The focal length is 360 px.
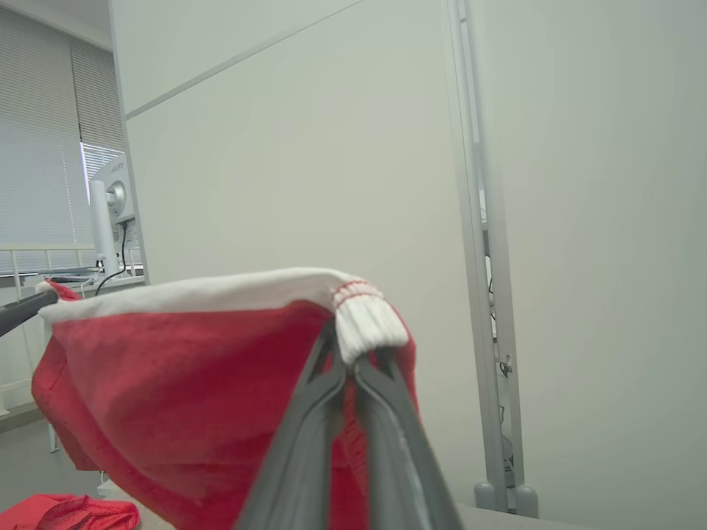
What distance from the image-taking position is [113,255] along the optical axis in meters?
1.37

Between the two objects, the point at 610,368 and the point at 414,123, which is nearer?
the point at 610,368

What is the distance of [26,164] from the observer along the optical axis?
235.8 centimetres

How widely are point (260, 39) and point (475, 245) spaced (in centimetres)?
67.5

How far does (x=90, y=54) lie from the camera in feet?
9.34

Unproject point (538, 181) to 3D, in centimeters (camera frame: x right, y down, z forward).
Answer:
(32.4, -14.5, 65.0)

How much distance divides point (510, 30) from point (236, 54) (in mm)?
611

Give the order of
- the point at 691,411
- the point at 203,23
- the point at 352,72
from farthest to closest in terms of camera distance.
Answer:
the point at 203,23, the point at 352,72, the point at 691,411

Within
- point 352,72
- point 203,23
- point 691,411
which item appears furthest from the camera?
point 203,23

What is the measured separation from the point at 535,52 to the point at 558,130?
0.14m

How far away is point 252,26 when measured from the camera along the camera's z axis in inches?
34.17

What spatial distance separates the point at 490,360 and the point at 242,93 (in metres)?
0.83

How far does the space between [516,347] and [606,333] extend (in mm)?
144

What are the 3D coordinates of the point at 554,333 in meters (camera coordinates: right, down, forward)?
(0.357, 0.122, 0.638)

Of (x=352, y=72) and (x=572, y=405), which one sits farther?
(x=352, y=72)

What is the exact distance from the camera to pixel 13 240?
2.22m

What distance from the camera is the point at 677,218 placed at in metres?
0.56

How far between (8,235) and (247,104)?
2.33m

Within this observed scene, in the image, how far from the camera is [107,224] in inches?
54.50

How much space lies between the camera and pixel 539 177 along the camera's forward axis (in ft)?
2.13

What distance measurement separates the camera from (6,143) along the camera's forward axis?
2284 millimetres

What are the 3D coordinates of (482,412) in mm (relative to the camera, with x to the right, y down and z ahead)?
(252, 291, 691)
